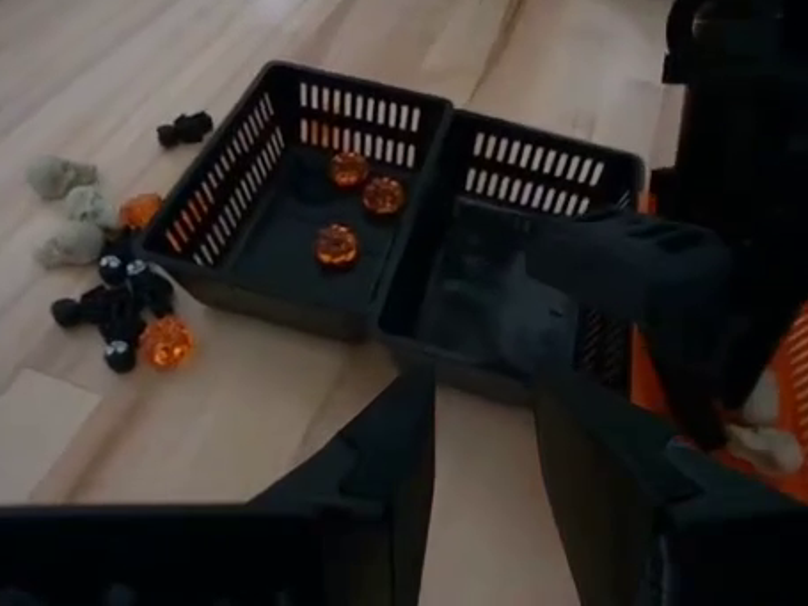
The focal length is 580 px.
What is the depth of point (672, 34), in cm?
20.9
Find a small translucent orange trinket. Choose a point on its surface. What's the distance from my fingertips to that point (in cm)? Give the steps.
Where the fingertips would meet: at (496, 392), depth ≈ 11.0 cm
Small translucent orange trinket: at (167, 338), depth ≈ 27.5 cm
Ahead = object depth - fingertip depth = 27.5 - 11.0 = 16.5 cm
Right of the fingertips ≈ -14.2 cm
Down from the fingertips ≈ 0.4 cm
Distance = √(ahead² + right² + down²) = √(16.5² + (-14.2)² + 0.4²) = 21.8 cm
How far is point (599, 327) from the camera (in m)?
0.290
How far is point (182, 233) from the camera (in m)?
0.274
